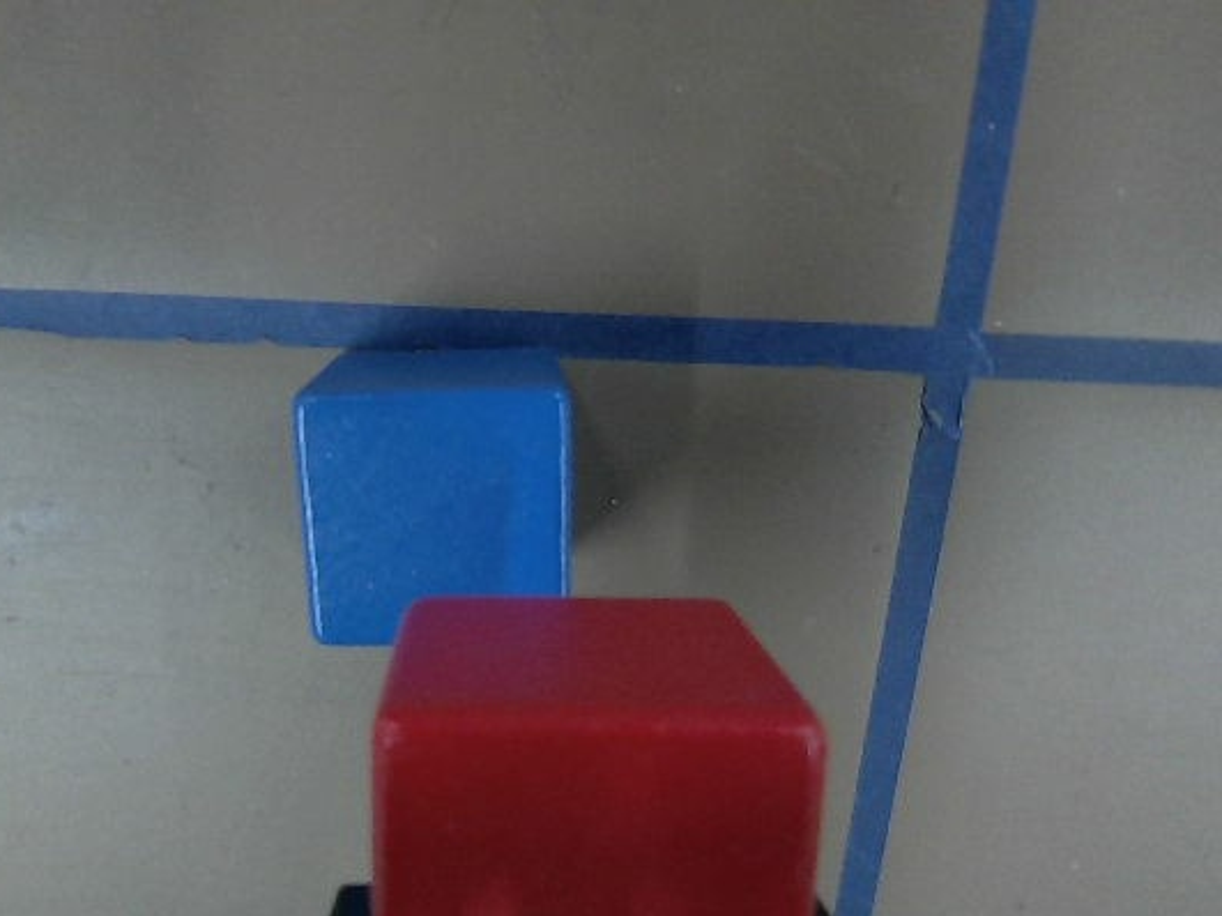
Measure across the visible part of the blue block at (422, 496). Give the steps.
True span ≈ 4.9 cm
Edge pixels: (301, 499), (568, 494)
Apparent span = √((568 − 301)² + (499 − 494)²) = 267 px
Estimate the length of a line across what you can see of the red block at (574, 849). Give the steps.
True span ≈ 4.9 cm
Edge pixels: (376, 847), (816, 853)
Apparent span = √((816 − 376)² + (853 − 847)²) = 440 px
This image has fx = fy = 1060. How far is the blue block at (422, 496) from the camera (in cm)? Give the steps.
Depth = focal length × true span / apparent span = 1060 × 4.9 / 267 = 19.5 cm
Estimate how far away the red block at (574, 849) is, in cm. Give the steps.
Depth = focal length × true span / apparent span = 1060 × 4.9 / 440 = 11.8 cm
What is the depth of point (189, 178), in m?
0.22
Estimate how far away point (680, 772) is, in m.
0.11
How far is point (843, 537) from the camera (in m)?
0.25
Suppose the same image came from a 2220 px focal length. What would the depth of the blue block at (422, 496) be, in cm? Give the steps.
Depth = focal length × true span / apparent span = 2220 × 4.9 / 267 = 40.7 cm
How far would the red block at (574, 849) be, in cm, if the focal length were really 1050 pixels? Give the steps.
Depth = focal length × true span / apparent span = 1050 × 4.9 / 440 = 11.7 cm
